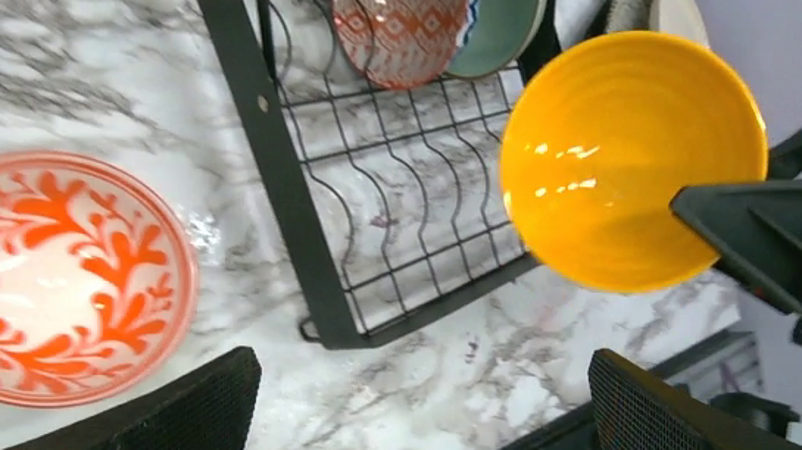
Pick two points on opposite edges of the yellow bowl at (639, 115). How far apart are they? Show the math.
Actual span ≈ 12.5 cm
Edges: (563, 275), (693, 45)
Span in the image = √((693 − 563)² + (275 − 45)²) = 264 px
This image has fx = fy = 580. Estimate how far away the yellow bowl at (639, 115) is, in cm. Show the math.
Depth = focal length × actual span ÷ span in the image = 580 × 12.5 ÷ 264 = 27.5 cm
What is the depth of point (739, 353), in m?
0.802
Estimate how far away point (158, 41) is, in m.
0.345
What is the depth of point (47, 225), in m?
0.285
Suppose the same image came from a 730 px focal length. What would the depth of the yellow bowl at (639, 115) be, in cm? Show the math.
Depth = focal length × actual span ÷ span in the image = 730 × 12.5 ÷ 264 = 34.6 cm
